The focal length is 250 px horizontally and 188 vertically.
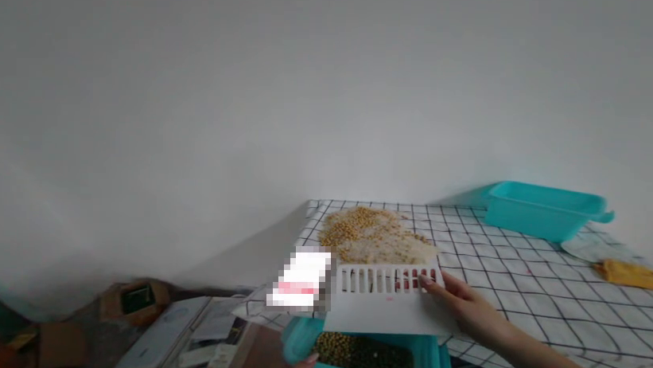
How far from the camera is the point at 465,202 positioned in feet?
2.16

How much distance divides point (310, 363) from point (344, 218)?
37.8 centimetres

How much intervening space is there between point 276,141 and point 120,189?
705 millimetres

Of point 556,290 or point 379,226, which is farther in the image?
point 379,226

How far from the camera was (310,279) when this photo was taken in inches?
15.75

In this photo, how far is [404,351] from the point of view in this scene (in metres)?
0.35

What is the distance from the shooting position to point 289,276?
0.41 m

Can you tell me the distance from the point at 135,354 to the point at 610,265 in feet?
4.59

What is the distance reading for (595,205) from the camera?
46.4 cm

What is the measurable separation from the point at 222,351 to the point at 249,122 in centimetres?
102.6

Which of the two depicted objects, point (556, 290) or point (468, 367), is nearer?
point (556, 290)

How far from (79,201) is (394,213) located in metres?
1.25

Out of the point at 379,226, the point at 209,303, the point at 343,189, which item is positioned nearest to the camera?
the point at 379,226

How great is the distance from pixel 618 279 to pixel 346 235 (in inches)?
18.13

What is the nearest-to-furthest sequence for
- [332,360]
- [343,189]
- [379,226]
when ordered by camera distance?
[332,360] < [379,226] < [343,189]

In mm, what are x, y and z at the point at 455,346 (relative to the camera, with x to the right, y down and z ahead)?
(230, 382, 384)

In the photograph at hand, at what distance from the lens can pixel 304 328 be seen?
326 millimetres

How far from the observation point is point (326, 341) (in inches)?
14.69

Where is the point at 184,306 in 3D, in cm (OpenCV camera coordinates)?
(-61.1, 70.0, 102.1)

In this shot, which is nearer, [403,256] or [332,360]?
[332,360]

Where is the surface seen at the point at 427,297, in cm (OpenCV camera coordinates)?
(13.5, 19.9, 30.1)

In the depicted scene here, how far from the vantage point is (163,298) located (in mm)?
1091

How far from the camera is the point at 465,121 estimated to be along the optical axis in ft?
2.15
